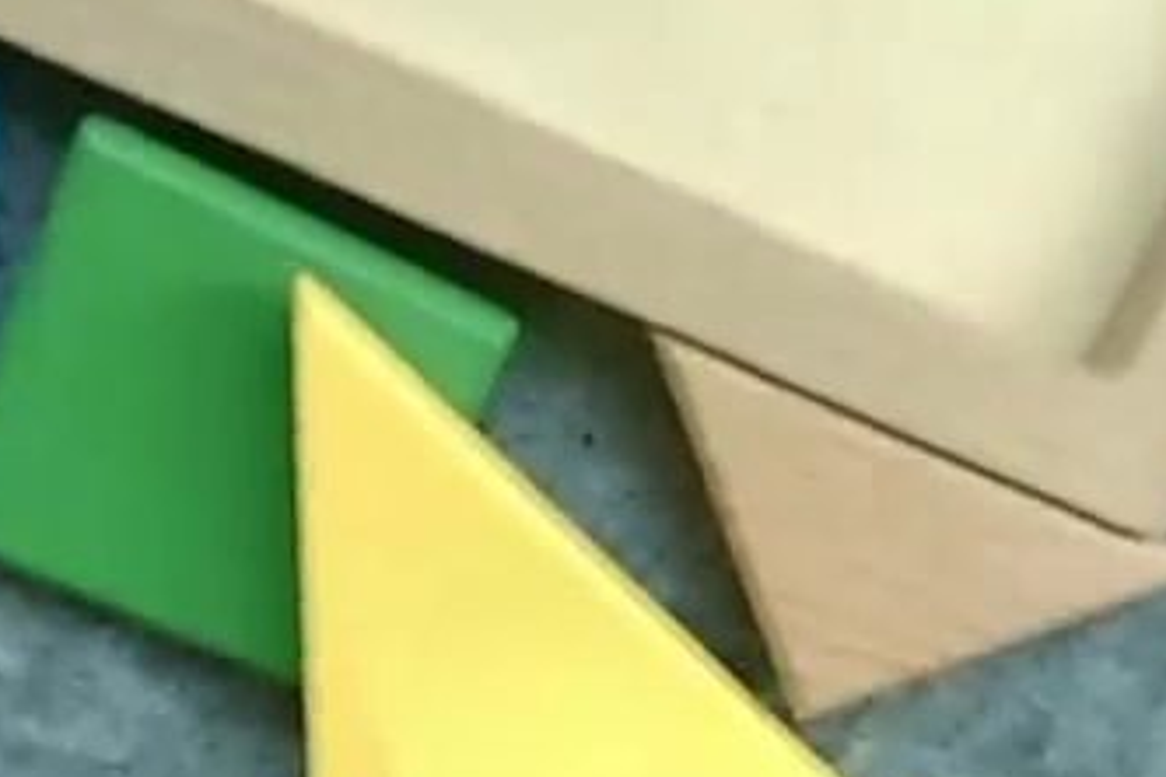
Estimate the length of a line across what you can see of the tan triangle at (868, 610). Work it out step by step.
Actual size ≈ 2.2 cm
Opposite edges: (829, 707), (933, 455)
Apparent size = √((933 - 829)² + (707 - 455)²) = 273 px
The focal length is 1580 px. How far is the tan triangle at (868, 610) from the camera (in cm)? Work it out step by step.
Depth = focal length × actual size / apparent size = 1580 × 2.2 / 273 = 12.7 cm
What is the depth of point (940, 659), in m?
0.125
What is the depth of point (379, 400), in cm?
11.4
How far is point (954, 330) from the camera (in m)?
0.118
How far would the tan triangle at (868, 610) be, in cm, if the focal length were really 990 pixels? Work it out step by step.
Depth = focal length × actual size / apparent size = 990 × 2.2 / 273 = 8.0 cm
